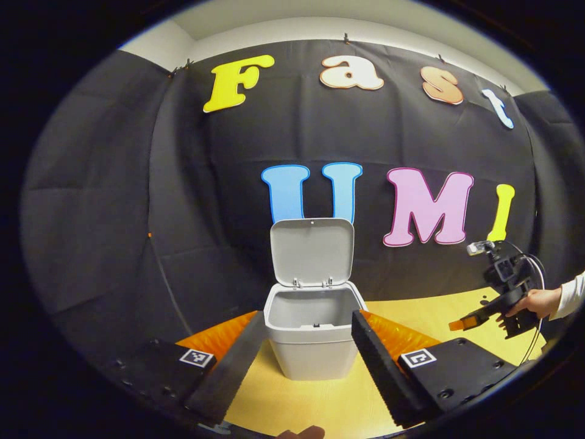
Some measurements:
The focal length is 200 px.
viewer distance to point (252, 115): 62 cm
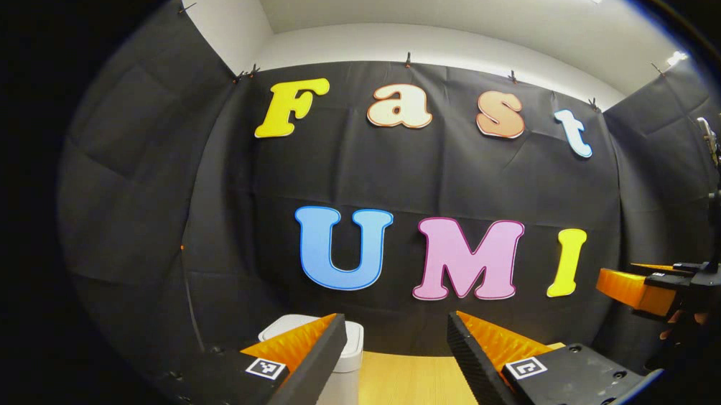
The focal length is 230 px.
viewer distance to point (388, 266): 71 cm
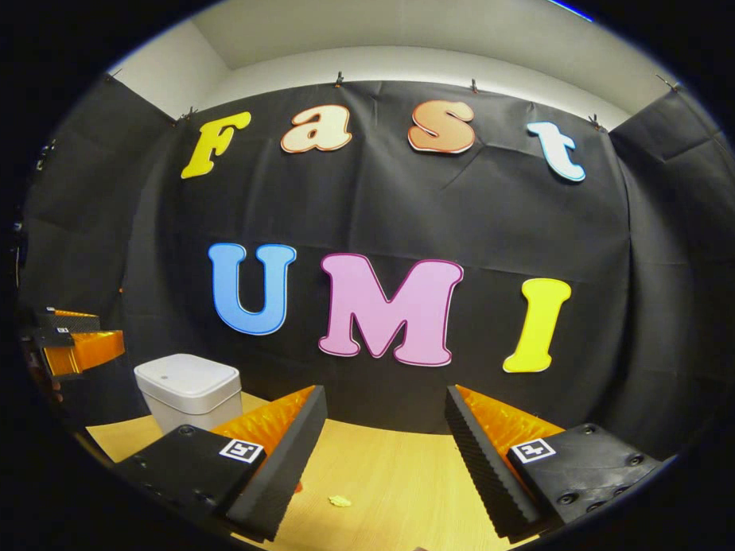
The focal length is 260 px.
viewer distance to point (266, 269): 70 cm
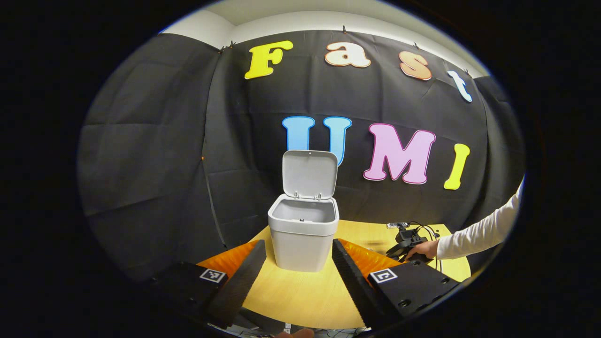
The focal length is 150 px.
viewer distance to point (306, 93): 64 cm
